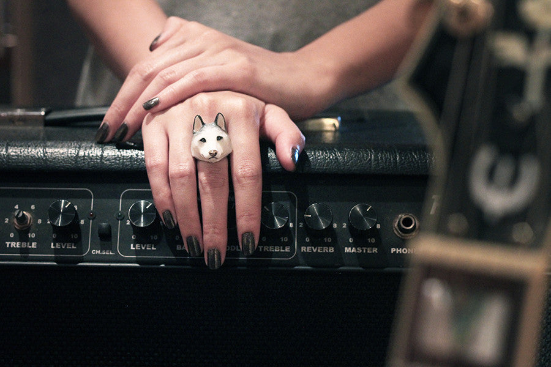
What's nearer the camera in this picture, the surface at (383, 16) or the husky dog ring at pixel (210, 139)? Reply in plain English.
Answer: The nearer one is the husky dog ring at pixel (210, 139).
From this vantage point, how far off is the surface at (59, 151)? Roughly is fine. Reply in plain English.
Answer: Maybe 531 millimetres.
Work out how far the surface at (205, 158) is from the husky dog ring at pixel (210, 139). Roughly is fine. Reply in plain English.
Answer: My estimate is 12 millimetres.
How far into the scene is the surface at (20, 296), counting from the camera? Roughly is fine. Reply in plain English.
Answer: Around 528 millimetres.
